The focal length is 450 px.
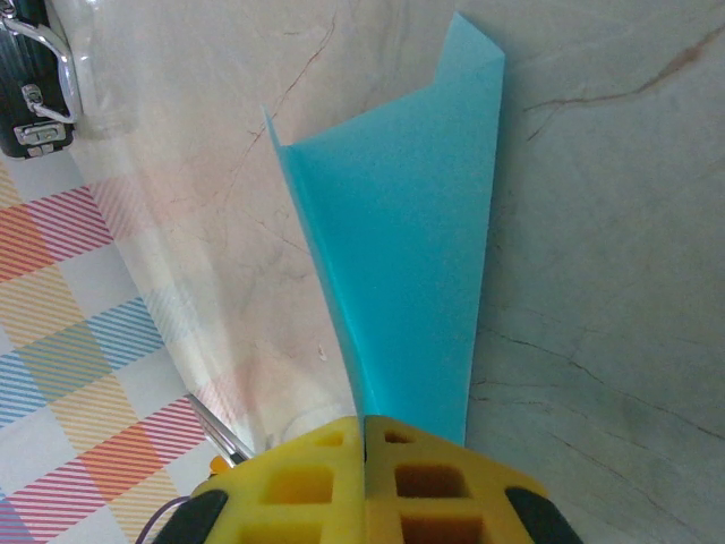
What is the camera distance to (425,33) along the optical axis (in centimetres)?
8.5

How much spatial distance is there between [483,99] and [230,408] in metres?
0.42

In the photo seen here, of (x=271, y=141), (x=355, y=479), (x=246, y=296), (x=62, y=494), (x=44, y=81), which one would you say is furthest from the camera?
(x=62, y=494)

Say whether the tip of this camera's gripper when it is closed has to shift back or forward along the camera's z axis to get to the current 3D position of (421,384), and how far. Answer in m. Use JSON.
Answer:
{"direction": "forward", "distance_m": 0.042}

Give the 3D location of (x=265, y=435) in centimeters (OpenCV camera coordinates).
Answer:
(-7.4, 13.0, 35.7)

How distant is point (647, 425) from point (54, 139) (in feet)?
1.72

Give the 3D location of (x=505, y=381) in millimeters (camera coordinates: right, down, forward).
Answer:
(36, 26, 108)

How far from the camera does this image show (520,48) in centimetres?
7.2

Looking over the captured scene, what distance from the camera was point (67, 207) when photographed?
23.83 inches

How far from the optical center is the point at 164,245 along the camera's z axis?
1.150ft

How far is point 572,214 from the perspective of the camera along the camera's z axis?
0.253 feet

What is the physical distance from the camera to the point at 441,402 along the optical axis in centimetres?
13.3

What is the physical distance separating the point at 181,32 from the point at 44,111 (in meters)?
0.31

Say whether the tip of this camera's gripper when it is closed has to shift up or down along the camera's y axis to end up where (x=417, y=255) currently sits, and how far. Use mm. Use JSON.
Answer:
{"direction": "up", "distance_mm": 40}

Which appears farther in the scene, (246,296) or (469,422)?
(246,296)

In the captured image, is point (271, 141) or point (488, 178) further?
point (271, 141)

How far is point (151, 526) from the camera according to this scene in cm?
67.6

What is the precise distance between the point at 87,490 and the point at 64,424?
0.10m

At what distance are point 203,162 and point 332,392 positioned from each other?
4.81 inches

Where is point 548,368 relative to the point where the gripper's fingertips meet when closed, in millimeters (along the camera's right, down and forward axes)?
(40, -14, 3)

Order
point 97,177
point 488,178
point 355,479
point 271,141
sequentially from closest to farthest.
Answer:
point 355,479 → point 488,178 → point 271,141 → point 97,177

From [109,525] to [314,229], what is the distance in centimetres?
72.4

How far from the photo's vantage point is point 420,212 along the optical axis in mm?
104

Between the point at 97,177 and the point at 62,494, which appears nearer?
the point at 97,177

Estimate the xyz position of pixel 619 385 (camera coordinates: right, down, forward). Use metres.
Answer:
(0.050, 0.021, 0.084)

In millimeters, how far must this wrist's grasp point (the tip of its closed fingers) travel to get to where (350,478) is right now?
27

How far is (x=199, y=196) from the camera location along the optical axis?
233 mm
